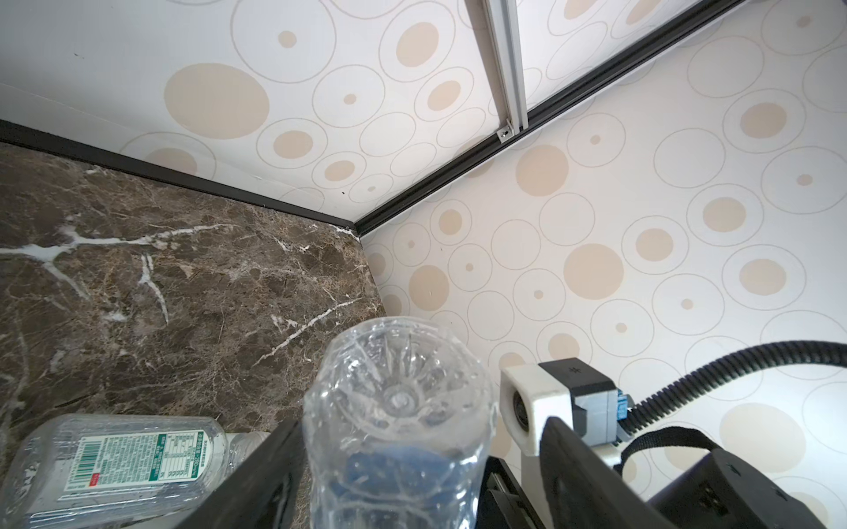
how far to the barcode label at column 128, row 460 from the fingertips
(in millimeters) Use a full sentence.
The barcode label at column 128, row 460 lies roughly 220 mm from the fingertips.
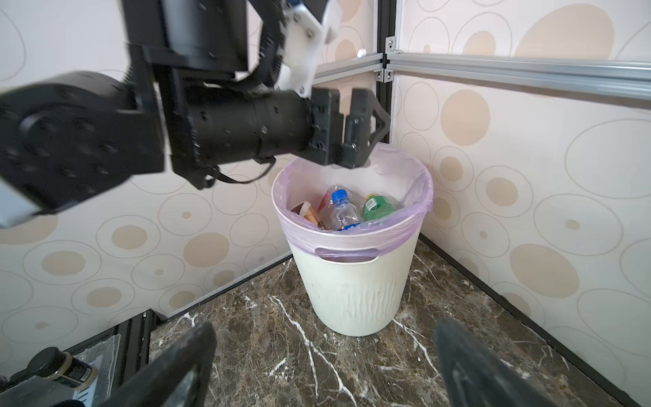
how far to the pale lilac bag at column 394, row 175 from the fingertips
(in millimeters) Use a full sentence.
The pale lilac bag at column 394, row 175 lies roughly 405 mm from the fingertips.
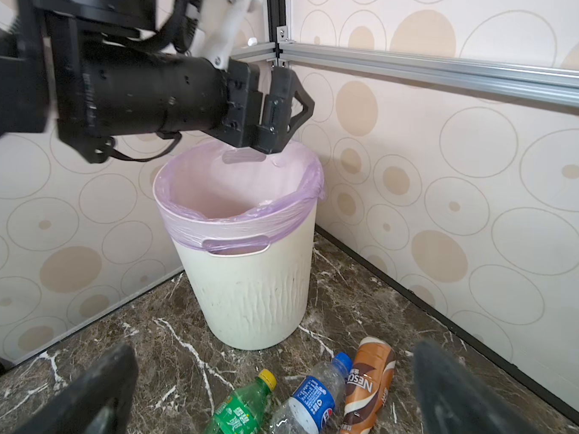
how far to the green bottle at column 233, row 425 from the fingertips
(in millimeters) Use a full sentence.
The green bottle at column 233, row 425 lies roughly 388 mm from the fingertips.
